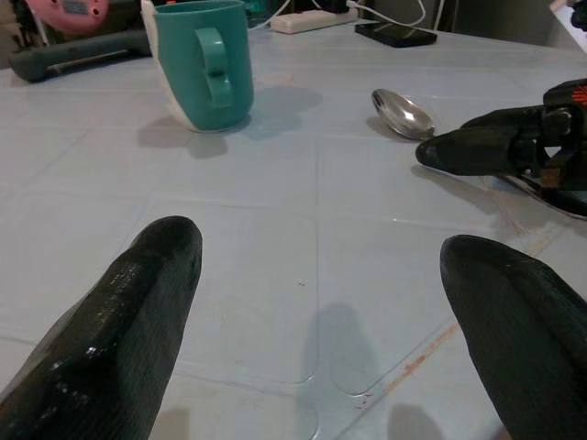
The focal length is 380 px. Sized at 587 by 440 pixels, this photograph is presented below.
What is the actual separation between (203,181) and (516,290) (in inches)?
9.08

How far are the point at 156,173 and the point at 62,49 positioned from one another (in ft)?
1.172

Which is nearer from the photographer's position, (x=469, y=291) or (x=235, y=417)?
(x=469, y=291)

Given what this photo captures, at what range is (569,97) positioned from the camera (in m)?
0.202

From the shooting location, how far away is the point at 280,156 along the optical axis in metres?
0.296

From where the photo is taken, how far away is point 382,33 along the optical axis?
1.977 ft

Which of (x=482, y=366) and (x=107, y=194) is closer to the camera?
(x=482, y=366)

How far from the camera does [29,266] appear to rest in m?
0.205

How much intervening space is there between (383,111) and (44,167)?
11.03 inches

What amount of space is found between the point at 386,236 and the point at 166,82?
8.57 inches

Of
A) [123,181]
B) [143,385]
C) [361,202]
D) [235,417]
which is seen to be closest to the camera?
[143,385]

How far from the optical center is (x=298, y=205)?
241mm

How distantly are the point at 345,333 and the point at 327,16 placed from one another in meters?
0.700

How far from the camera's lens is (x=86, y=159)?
30.5cm

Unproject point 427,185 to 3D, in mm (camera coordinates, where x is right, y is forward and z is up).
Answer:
(89, 253, 23)

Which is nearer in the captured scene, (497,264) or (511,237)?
(497,264)

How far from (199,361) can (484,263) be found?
12.1cm

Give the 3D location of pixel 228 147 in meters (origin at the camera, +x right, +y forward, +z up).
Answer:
(-0.057, 0.312, 0.060)

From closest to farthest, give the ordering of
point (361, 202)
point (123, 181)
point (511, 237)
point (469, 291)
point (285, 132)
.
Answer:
1. point (469, 291)
2. point (511, 237)
3. point (361, 202)
4. point (123, 181)
5. point (285, 132)

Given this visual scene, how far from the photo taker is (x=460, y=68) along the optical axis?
1.537 ft

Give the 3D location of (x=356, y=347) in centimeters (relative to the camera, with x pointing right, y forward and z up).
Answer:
(2.5, 15.8, -5.4)

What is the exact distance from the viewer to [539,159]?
0.700 feet

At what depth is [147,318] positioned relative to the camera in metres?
0.065
